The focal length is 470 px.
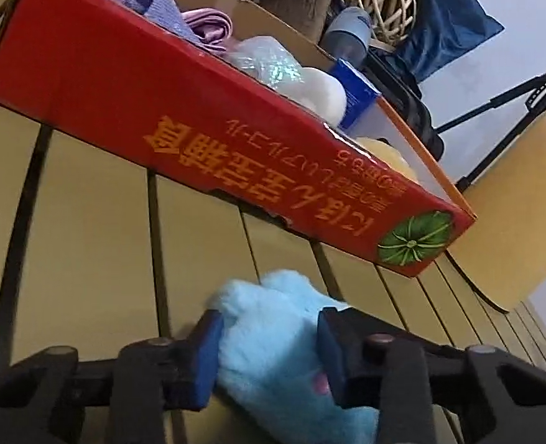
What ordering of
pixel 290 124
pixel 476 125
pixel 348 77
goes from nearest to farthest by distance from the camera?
pixel 290 124
pixel 348 77
pixel 476 125

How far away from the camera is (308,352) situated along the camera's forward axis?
6.19 inches

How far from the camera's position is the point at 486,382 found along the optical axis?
81 millimetres

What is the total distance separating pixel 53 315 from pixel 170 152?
11.4 cm

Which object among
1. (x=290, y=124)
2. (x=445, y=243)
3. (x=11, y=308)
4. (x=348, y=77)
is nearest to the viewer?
(x=11, y=308)

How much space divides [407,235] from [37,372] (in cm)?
27.2

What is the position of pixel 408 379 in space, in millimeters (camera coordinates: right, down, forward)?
(26, 31, 84)

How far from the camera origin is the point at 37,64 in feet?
0.59

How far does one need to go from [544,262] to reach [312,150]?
1.106 ft

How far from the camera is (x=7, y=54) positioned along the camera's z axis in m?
0.17

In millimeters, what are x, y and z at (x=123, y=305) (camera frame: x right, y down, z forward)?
(-56, 31, 165)

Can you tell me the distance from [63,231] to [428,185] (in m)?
0.29

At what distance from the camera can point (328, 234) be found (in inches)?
11.76

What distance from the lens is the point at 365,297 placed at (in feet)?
0.95

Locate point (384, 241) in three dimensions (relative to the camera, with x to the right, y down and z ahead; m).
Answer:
(0.077, 0.014, 0.315)

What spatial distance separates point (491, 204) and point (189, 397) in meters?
0.43

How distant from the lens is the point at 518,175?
430 millimetres

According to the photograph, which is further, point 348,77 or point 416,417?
point 348,77

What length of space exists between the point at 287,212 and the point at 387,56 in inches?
29.43

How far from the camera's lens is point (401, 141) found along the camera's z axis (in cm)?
41.7

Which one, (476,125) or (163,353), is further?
(476,125)

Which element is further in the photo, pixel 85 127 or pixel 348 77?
pixel 348 77

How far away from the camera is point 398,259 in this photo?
33.4 cm
